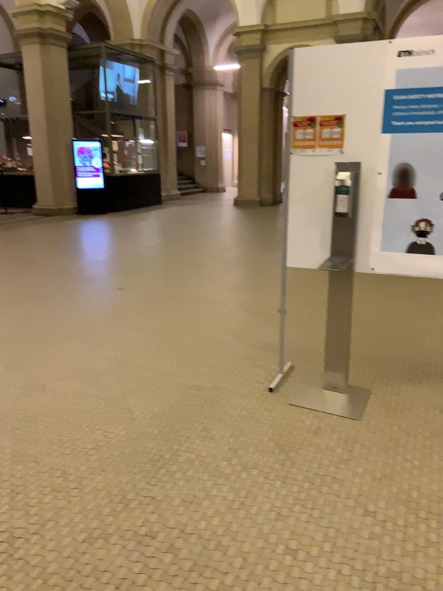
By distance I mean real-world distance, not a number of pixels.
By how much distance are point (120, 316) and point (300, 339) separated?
63.3 inches

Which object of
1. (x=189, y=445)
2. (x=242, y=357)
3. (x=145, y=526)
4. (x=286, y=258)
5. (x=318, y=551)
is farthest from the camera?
(x=242, y=357)

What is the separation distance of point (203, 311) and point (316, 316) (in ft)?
3.32

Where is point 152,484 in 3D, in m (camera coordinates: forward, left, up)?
(2.13, 0.30, -0.85)

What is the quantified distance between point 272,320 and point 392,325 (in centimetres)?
100

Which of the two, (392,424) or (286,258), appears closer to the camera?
(392,424)

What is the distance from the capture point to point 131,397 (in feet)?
9.57

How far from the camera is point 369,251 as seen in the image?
9.01 feet

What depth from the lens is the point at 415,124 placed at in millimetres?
2508

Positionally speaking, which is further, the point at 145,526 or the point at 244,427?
the point at 244,427

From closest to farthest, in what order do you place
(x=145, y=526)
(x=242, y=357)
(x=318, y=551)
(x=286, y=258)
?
(x=318, y=551), (x=145, y=526), (x=286, y=258), (x=242, y=357)

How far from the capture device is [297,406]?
2805 millimetres

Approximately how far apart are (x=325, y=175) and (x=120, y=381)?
5.83ft

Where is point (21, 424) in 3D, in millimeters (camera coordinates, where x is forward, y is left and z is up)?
(2617, 1067, -725)

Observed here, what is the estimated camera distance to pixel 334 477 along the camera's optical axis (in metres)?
2.16

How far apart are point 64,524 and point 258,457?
0.90m

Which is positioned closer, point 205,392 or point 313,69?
point 313,69

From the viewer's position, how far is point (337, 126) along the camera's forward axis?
267 cm

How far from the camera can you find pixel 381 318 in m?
4.28

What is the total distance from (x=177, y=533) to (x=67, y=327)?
2.55 m

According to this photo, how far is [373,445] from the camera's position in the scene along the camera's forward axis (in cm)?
240

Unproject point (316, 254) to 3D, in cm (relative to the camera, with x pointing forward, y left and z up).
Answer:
(286, -56, 20)

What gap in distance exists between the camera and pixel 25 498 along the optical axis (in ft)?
6.72
